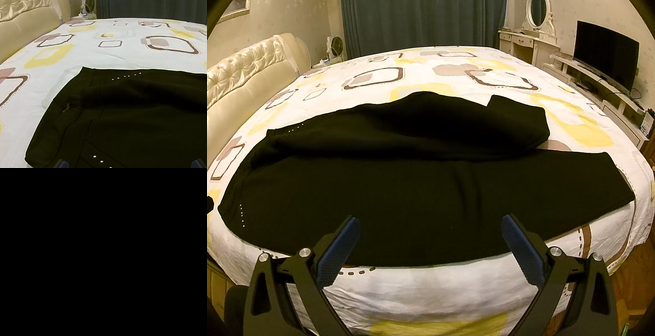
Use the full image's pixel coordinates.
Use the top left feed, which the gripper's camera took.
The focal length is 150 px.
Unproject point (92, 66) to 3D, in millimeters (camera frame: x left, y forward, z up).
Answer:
(39, 517, 60)

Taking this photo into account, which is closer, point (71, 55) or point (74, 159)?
point (74, 159)

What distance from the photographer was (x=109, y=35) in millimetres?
877

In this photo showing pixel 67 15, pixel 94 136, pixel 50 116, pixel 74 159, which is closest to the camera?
pixel 74 159

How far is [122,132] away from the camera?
24.4 cm

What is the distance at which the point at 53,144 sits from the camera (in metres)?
0.233

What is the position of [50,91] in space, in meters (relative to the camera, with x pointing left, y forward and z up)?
(0.153, 0.425, -0.014)

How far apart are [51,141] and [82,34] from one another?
869 mm

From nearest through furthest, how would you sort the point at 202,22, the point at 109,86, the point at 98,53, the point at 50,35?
the point at 109,86, the point at 98,53, the point at 50,35, the point at 202,22

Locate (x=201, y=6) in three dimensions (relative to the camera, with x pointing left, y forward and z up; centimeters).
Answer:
(-178.7, 229.2, 169.5)

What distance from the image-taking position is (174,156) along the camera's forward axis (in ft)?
0.627

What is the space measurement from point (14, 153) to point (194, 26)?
1.516 m

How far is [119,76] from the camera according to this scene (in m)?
0.412

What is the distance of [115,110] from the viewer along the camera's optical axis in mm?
299

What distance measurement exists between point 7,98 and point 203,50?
2.737 feet

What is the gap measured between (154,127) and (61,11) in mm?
1635

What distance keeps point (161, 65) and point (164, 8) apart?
8.605 feet

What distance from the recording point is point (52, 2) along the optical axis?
54.15 inches

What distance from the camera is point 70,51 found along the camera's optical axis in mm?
701

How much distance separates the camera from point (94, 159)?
20.8 centimetres

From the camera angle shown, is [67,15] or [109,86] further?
[67,15]

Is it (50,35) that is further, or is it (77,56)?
(50,35)

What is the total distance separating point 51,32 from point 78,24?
0.878ft
